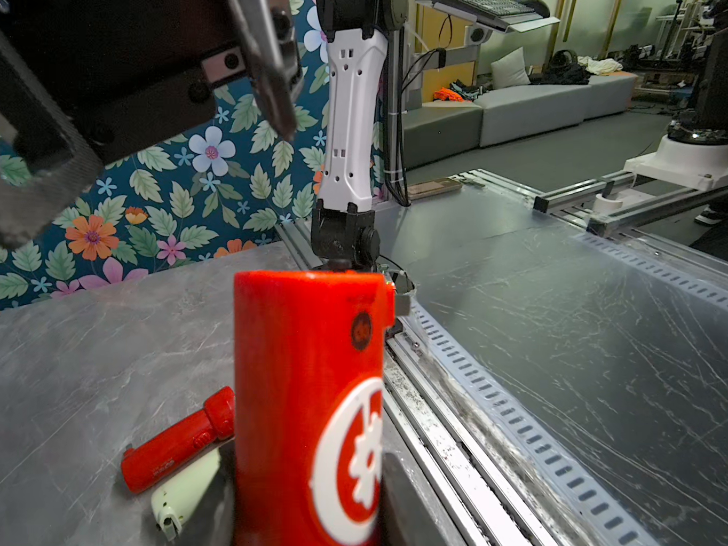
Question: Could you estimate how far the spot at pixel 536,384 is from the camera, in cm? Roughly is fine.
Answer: 42 centimeters

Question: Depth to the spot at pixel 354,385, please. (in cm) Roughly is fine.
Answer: 7 centimeters

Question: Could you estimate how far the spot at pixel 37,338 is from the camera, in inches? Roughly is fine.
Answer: 19 inches

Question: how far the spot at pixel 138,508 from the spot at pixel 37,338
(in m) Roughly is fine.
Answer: 0.36 meters

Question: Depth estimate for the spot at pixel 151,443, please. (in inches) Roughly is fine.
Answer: 13 inches

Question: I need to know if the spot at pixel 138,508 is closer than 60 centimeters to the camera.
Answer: yes

